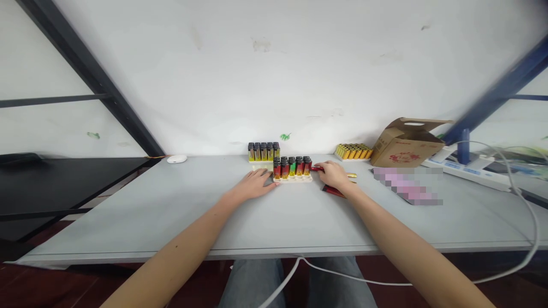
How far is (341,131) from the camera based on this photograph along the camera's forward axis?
1.706ft

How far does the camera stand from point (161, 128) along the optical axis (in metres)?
0.486

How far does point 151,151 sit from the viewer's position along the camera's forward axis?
530 mm

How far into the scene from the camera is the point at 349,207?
324 mm

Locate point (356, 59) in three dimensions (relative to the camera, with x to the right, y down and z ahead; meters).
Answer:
(0.205, -0.326, 0.352)

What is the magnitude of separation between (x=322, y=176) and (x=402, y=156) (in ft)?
0.964

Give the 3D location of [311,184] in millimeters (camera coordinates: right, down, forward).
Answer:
(102, 117, 400)

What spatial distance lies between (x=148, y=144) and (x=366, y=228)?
28.94 inches

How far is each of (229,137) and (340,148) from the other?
1.413 ft

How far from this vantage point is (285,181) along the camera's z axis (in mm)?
409

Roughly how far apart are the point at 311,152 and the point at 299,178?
22.4 cm

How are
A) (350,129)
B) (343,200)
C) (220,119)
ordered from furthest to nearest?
(350,129), (220,119), (343,200)

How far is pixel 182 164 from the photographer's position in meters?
0.518

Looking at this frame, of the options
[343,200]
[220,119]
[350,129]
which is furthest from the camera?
[350,129]

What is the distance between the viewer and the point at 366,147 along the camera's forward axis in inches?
20.31

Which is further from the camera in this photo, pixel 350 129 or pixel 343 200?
pixel 350 129

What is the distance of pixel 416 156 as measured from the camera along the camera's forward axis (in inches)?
17.17

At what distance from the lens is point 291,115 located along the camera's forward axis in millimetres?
460

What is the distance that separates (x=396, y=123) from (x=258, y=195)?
1.709 feet

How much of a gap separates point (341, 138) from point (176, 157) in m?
0.646

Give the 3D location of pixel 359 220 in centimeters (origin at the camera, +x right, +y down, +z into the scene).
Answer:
(17.7, 18.9, 29.3)
